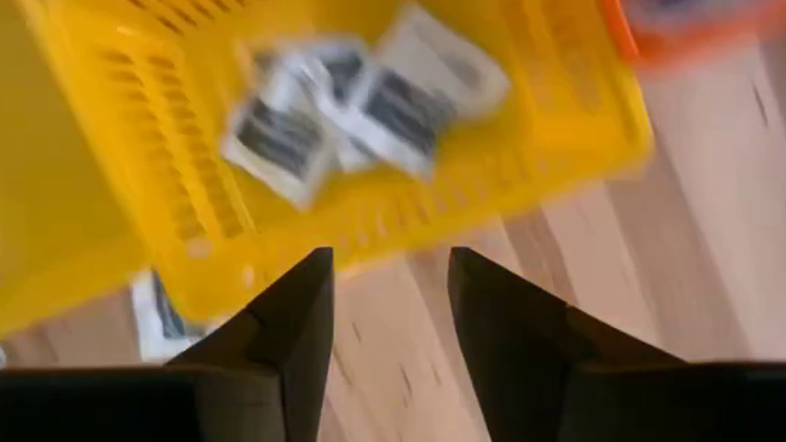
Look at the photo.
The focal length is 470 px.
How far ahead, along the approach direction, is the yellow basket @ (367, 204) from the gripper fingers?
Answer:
about 0.070 meters
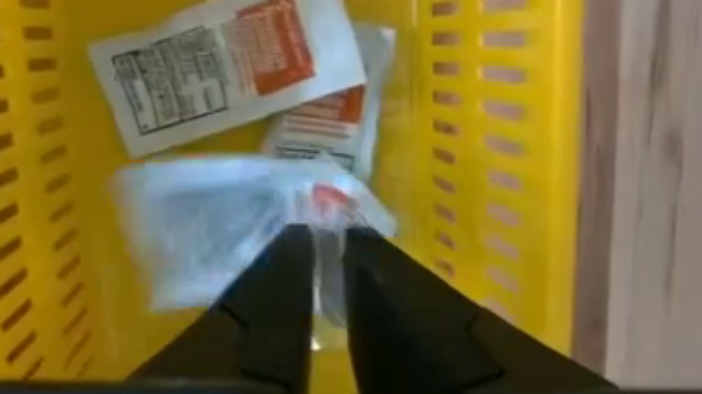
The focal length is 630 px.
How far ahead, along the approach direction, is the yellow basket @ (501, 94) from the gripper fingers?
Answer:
about 0.024 meters
